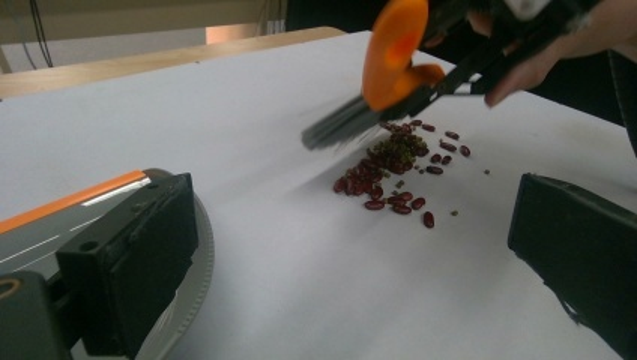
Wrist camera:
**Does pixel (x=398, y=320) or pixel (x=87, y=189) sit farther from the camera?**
pixel (x=87, y=189)

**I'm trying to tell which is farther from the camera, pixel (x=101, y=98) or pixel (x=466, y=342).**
pixel (x=101, y=98)

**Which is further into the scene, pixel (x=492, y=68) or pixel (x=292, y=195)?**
pixel (x=292, y=195)

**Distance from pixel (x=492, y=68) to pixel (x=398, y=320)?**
15.8 centimeters

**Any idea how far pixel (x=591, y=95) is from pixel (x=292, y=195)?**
88.4 centimeters

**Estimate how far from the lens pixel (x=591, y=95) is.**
77.4 centimeters

